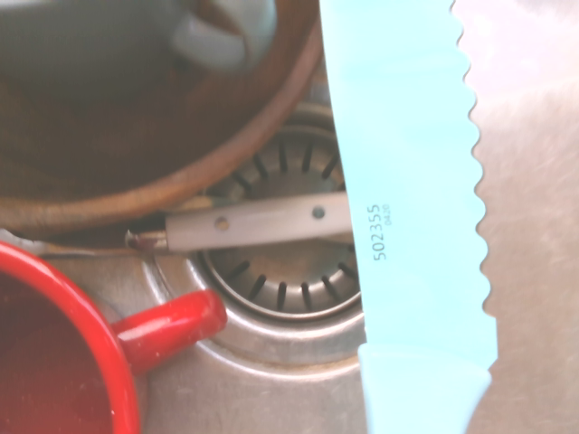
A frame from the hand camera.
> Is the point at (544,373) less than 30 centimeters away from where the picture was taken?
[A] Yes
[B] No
[A]
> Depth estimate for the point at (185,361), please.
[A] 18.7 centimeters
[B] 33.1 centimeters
[A]
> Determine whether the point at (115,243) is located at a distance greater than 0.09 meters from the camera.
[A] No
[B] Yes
[B]
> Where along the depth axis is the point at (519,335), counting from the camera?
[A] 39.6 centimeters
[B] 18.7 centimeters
[B]
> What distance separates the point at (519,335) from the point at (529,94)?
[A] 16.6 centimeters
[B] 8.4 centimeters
[B]
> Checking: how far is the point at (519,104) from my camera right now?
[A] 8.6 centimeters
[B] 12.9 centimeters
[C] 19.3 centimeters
[C]
